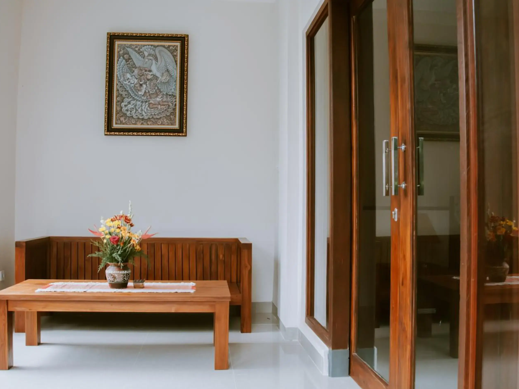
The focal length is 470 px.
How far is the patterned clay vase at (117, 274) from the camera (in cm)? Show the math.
Opposite edges: (105, 273), (130, 273)
Physical size ≈ 18.2 cm
Apparent size = 130 - 105 = 25 px
Distance from the camera = focal length · physical size / apparent size = 470 · 18.2 / 25 = 342.2 cm
